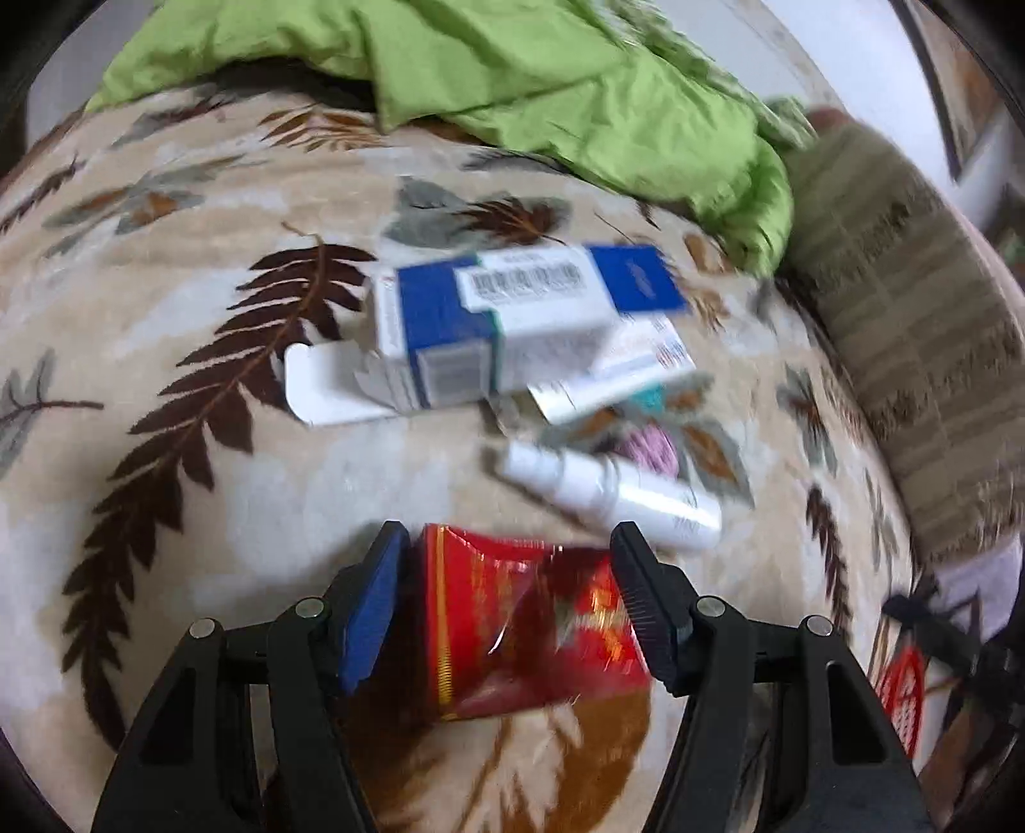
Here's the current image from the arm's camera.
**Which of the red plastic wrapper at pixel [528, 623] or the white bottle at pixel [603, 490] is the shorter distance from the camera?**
the red plastic wrapper

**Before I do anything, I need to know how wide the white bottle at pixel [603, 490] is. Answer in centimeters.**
2.8 cm

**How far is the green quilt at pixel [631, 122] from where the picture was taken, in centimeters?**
38.1 cm

